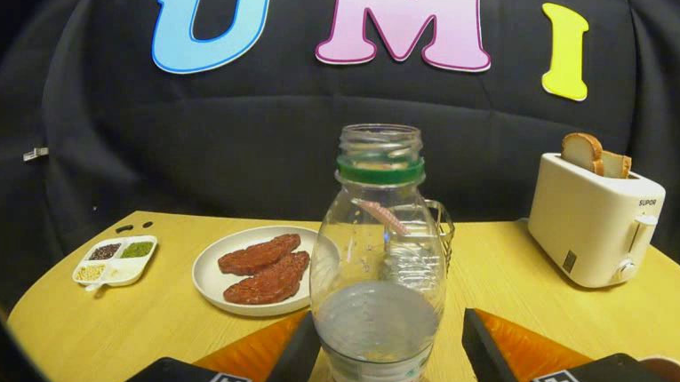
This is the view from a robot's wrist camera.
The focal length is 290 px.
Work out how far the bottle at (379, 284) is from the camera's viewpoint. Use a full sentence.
In camera coordinates, the bottle at (379, 284) has a depth of 4.0in.
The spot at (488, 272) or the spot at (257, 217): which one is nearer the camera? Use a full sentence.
Checking the spot at (488, 272) against the spot at (257, 217), the one with less depth is the spot at (488, 272).
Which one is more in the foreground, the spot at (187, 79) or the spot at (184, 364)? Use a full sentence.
The nearer to the camera, of the spot at (187, 79) and the spot at (184, 364), is the spot at (184, 364).
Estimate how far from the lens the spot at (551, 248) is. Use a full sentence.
The distance between the camera and the spot at (551, 248) comes out to 14.0in.
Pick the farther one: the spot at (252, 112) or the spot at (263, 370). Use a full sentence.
Comparing the spot at (252, 112) with the spot at (263, 370), the object at greater depth is the spot at (252, 112).
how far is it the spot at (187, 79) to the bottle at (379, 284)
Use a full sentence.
Measured point to point, the spot at (187, 79) and the bottle at (379, 284) are 24.8in apart.
